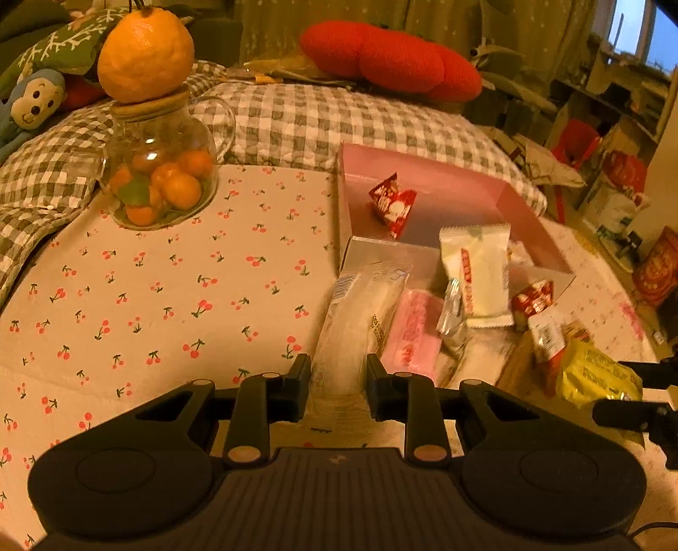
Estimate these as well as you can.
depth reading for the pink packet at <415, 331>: 21.2cm
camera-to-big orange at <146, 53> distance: 16.9cm
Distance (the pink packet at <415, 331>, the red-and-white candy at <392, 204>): 15.1cm
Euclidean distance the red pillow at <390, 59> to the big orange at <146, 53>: 37.8cm
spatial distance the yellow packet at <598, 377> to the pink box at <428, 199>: 30.7cm
